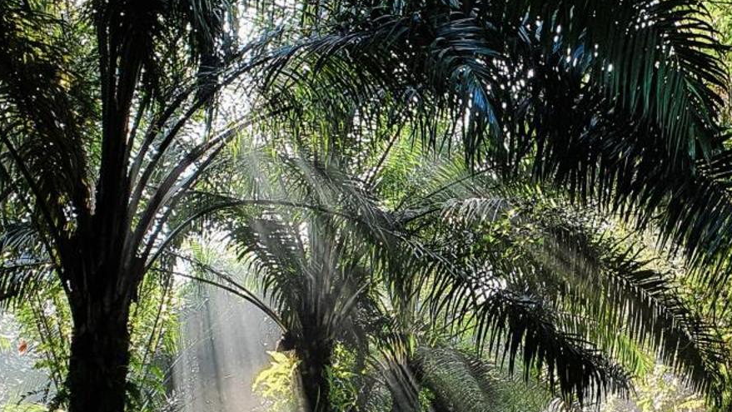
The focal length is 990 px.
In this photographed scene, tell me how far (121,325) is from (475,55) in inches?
114

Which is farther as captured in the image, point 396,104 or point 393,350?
point 393,350

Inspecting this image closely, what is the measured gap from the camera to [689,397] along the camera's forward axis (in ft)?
44.6

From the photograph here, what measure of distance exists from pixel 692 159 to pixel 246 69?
3023mm

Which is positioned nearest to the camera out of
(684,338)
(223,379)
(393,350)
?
(684,338)

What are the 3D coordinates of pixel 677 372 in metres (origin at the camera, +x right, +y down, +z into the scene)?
(3.15, 1.69, 9.62)

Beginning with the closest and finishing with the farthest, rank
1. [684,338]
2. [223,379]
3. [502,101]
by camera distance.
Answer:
[502,101] < [684,338] < [223,379]

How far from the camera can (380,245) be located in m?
9.35

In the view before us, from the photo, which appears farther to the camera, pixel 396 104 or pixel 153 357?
pixel 153 357

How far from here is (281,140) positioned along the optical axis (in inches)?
345

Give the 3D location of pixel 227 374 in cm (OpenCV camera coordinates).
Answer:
(-286, 358, 2141)

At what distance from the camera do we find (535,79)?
5.75m

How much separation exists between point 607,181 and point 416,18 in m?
1.52

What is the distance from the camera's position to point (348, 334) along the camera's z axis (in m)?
12.1

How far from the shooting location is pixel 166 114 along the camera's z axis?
6.94m

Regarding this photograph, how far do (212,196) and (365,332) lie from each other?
3.99m

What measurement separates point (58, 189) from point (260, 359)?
54.3ft

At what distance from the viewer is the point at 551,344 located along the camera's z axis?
876cm

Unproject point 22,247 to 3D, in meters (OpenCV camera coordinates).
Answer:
(-3.25, 0.42, 10.14)

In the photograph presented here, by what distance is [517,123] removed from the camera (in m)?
5.88

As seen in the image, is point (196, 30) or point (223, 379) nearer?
point (196, 30)

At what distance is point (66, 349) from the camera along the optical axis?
975 centimetres

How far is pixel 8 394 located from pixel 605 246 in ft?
103
